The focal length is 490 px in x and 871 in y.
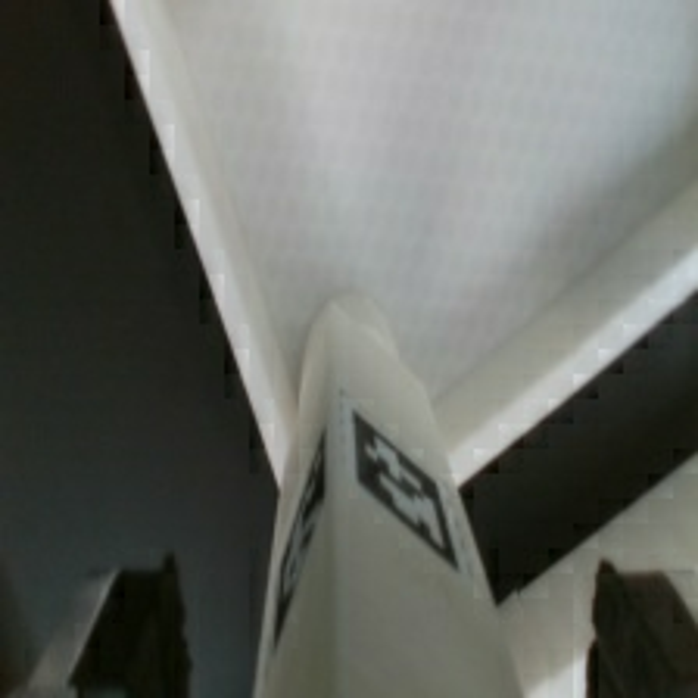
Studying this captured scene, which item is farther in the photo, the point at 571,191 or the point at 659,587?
the point at 571,191

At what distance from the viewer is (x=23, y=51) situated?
0.497 ft

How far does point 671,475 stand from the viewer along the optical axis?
184 millimetres

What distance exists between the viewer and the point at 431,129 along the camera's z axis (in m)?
0.159

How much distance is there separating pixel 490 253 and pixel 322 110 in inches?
2.45

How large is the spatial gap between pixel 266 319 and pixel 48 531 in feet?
0.303

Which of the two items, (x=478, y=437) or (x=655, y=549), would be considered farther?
(x=655, y=549)

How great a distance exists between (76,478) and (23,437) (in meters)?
0.019

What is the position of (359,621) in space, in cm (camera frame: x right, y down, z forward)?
(0.1, 1.9, 5.8)

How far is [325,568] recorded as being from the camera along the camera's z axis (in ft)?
0.219

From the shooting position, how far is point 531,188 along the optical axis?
0.537 ft

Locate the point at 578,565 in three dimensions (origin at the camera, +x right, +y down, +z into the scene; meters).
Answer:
(0.084, 0.047, 0.184)

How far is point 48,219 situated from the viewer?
6.30 inches

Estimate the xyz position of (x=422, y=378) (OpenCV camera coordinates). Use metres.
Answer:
(0.024, 0.007, 0.173)

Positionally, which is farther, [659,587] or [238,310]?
[238,310]

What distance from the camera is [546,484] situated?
18.3 centimetres

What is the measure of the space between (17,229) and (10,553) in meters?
0.068

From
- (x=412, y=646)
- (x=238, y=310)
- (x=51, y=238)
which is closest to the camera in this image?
(x=412, y=646)

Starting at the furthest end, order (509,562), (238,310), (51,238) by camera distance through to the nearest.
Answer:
(509,562)
(51,238)
(238,310)

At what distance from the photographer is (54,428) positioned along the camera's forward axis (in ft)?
0.563

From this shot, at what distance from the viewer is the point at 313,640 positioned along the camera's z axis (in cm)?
6.3

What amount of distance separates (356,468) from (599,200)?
0.121 m
